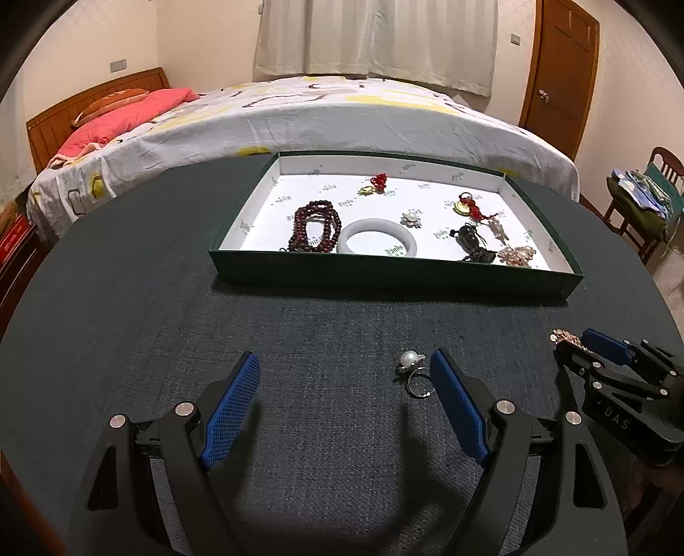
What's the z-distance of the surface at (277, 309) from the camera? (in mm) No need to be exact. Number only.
185
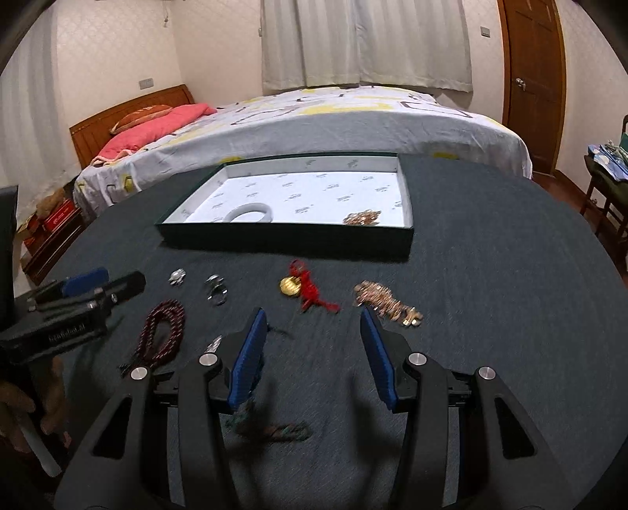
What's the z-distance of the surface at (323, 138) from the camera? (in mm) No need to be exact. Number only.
551
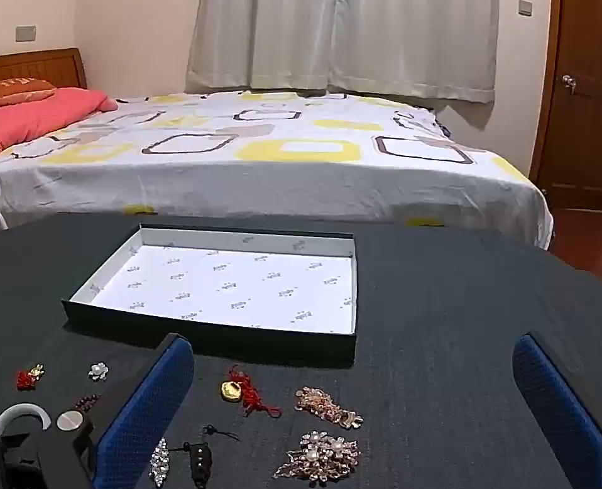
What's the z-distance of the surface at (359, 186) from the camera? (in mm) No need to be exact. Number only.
706
